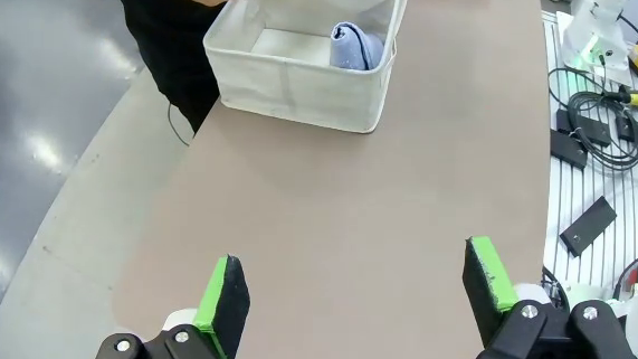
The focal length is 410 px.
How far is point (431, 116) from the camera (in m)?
0.67
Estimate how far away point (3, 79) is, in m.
2.10
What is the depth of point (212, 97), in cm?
94.8
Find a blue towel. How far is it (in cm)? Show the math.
Pixel: (355, 49)
Edge pixels: (355, 68), (358, 27)
Size in pixels = √((358 − 355)² + (68 − 27)²) = 41 px
True size ≈ 5.9 cm
Depth = focal length × true size / size in pixels = 410 × 5.9 / 41 = 59.0 cm
